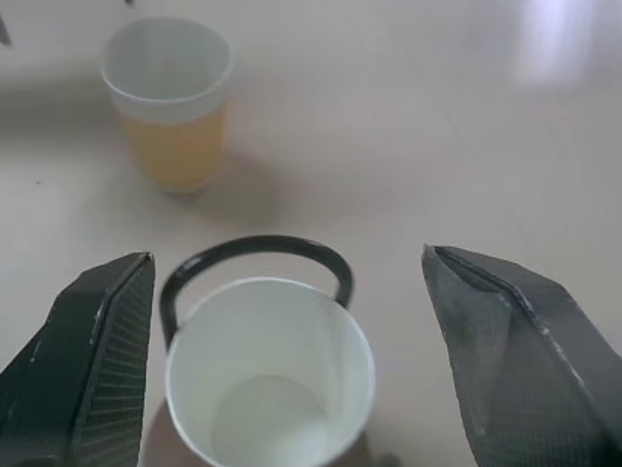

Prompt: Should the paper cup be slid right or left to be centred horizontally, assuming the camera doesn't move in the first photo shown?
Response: right

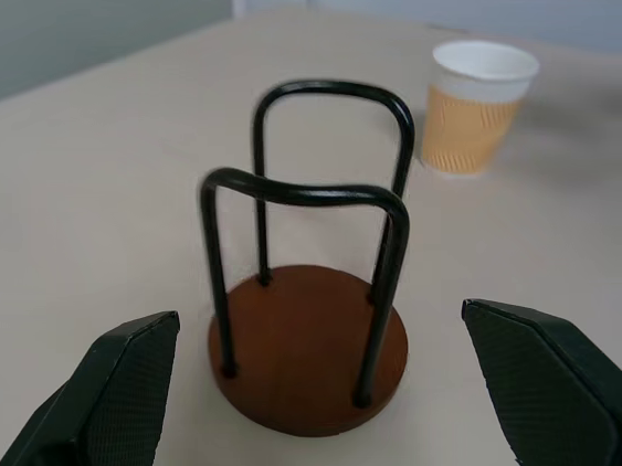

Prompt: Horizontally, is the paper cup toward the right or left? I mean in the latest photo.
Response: right

